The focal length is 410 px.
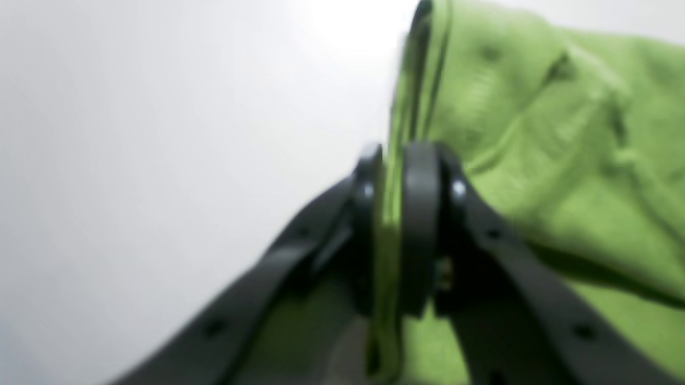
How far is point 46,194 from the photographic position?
14.9 centimetres

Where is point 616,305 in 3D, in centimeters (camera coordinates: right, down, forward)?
(11.3, 4.7, 15.5)

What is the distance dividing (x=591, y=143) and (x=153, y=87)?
6.10 inches

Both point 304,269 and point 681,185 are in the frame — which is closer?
point 304,269

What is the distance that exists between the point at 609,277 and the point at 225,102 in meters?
0.162

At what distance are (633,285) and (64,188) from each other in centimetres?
21.4

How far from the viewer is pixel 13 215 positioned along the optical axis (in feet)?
0.487

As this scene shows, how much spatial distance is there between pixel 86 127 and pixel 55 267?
47mm

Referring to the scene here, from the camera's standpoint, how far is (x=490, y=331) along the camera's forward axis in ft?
0.256

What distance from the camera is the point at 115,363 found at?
14.9 cm

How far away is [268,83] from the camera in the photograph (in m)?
0.153

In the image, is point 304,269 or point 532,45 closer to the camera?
point 304,269

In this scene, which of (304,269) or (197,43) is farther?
(197,43)

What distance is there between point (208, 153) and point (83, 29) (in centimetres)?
5.6

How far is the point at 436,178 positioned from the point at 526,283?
0.035 meters

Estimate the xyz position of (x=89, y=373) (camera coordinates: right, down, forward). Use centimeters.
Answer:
(-8.4, 6.1, 14.9)

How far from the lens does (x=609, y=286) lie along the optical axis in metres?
0.154

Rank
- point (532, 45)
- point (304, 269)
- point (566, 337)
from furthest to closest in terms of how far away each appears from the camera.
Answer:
1. point (532, 45)
2. point (304, 269)
3. point (566, 337)

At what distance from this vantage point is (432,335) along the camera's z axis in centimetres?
14.8

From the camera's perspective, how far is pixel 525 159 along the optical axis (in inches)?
5.30

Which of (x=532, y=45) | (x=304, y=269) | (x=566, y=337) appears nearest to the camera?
(x=566, y=337)

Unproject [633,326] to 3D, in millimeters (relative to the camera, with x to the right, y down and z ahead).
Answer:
(123, 57, 157)

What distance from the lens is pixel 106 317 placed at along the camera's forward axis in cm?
15.0
